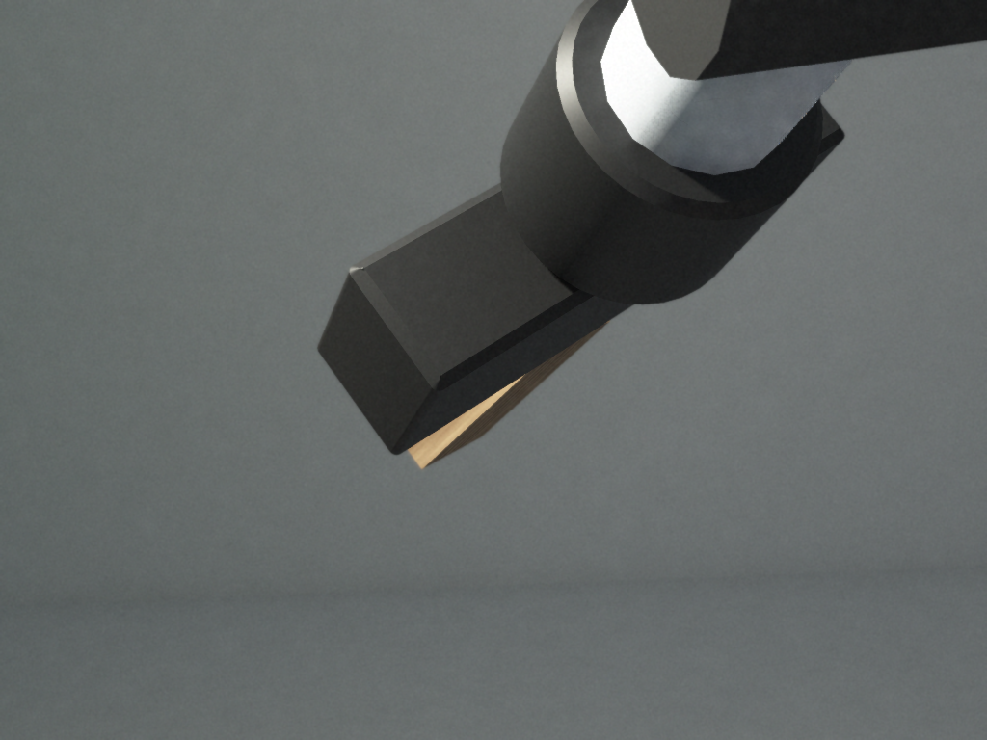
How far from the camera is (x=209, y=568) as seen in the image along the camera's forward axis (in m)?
3.451

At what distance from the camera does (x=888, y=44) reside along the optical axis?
0.977ft

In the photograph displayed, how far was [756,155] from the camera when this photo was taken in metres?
0.352

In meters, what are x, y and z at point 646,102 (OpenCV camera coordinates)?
(0.035, -0.061, 0.341)

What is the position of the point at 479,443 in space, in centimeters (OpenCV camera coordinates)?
(-3.1, 16.1, 326.2)

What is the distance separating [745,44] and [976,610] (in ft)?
9.435

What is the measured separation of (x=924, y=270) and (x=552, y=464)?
0.879m

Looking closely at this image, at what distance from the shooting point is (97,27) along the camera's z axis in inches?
123.78

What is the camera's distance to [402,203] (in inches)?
123.72

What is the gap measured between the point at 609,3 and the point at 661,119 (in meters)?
0.041

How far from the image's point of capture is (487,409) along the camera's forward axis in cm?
51.5

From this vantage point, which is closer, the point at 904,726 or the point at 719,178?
the point at 719,178

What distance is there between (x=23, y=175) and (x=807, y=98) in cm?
315.2

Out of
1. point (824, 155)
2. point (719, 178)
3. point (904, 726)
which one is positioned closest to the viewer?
point (719, 178)

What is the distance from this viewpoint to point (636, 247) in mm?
368

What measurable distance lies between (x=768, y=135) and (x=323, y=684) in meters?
2.742

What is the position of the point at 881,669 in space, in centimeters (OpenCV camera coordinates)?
(72.0, 55.5, 276.6)

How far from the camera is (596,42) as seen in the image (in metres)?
0.359

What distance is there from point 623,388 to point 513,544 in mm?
441

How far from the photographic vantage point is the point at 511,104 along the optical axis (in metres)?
3.049

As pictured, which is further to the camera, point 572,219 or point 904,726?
point 904,726

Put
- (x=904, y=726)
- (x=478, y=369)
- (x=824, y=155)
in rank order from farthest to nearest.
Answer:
(x=904, y=726) > (x=824, y=155) > (x=478, y=369)

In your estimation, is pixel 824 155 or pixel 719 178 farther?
pixel 824 155
